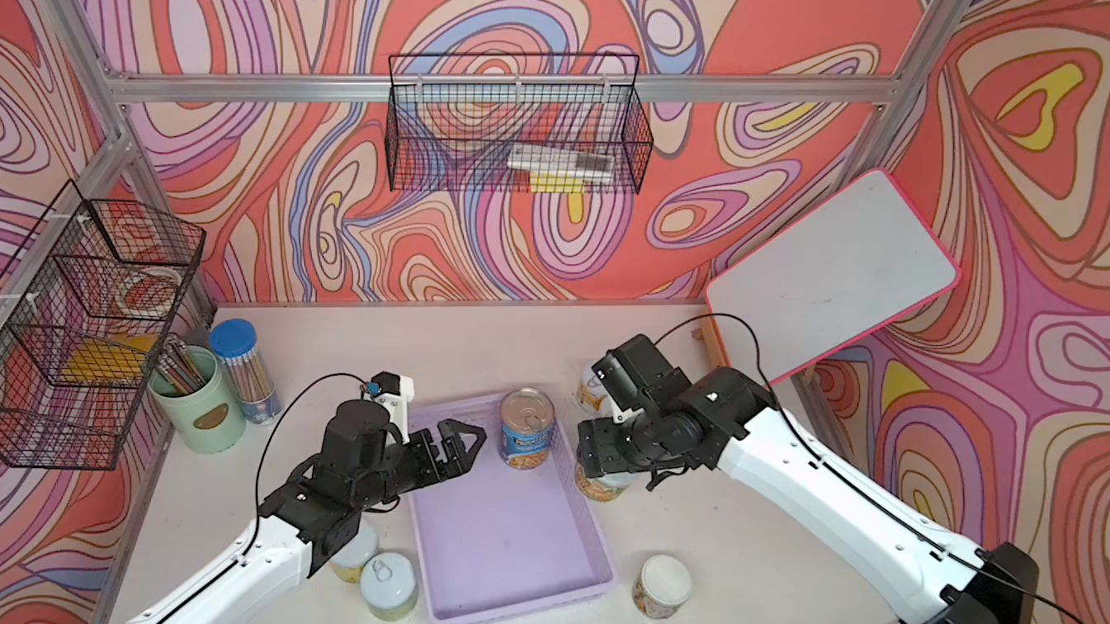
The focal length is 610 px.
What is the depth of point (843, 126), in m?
0.975
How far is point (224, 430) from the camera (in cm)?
97.4
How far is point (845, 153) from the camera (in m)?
1.014
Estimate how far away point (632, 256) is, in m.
1.183
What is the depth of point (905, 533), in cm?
44.5
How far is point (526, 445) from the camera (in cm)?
92.6
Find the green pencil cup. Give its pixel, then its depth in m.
(190, 387), 0.938 m
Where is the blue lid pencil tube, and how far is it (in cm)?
(235, 342), 90.6 cm
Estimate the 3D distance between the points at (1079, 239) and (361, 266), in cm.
103.2
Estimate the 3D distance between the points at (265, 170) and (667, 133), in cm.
67.3
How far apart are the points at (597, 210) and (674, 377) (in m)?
0.590
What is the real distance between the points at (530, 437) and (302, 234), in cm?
58.4
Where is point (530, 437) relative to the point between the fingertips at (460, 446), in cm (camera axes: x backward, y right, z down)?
-11.0, 10.4, 0.3
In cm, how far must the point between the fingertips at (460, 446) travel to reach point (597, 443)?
19.3
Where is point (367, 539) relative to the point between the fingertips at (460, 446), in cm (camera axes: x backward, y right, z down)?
-5.6, -13.3, 14.1
